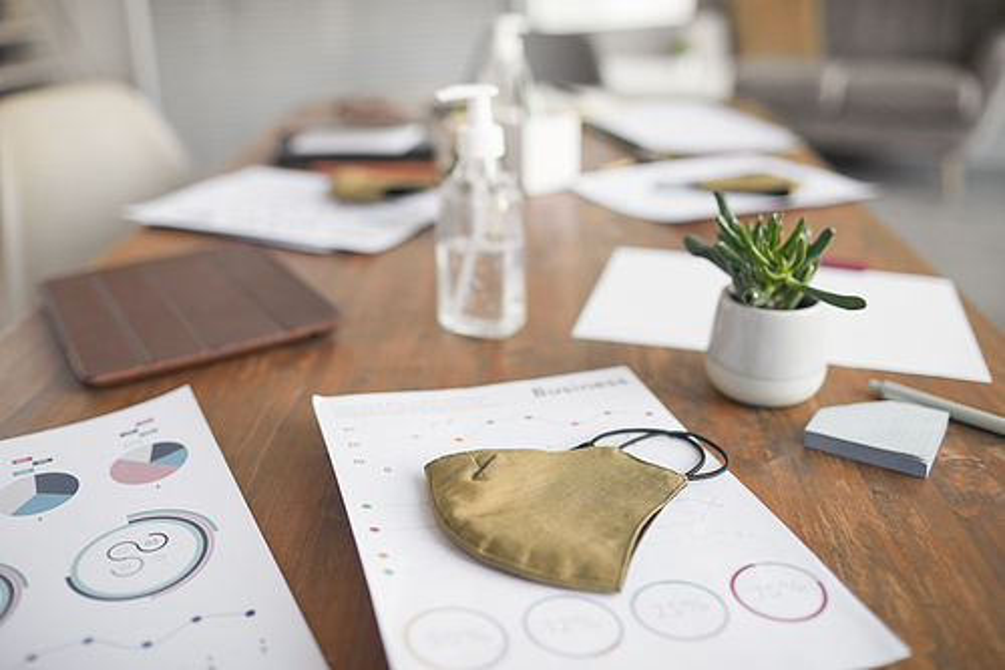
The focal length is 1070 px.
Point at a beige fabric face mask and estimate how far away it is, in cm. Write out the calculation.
Location: (555, 506)
Edges: (435, 510), (724, 469)
Span in pixels = √((724 − 435)² + (510 − 469)²) = 292 px
Real span ≈ 15.5 cm
Depth = focal length × real span ÷ span in pixels = 1070 × 15.5 ÷ 292 = 56.8 cm
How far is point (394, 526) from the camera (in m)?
0.57
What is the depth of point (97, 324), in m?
0.78
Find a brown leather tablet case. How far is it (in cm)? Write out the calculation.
Location: (179, 312)
Edges: (53, 326), (320, 296)
Span in pixels = √((320 − 53)² + (326 − 296)²) = 269 px
Real span ≈ 20.1 cm
Depth = focal length × real span ÷ span in pixels = 1070 × 20.1 ÷ 269 = 80.0 cm
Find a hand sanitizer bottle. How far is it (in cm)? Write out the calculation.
Location: (479, 230)
Edges: (475, 85), (483, 337)
Span in pixels = √((483 − 475)² + (337 − 85)²) = 252 px
Real span ≈ 19.1 cm
Depth = focal length × real span ÷ span in pixels = 1070 × 19.1 ÷ 252 = 81.1 cm
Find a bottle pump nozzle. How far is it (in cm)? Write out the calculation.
Location: (477, 121)
Edges: (465, 85), (489, 157)
Span in pixels = √((489 − 465)² + (157 − 85)²) = 76 px
Real span ≈ 5.3 cm
Depth = focal length × real span ÷ span in pixels = 1070 × 5.3 ÷ 76 = 74.6 cm
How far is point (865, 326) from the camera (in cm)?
79.9
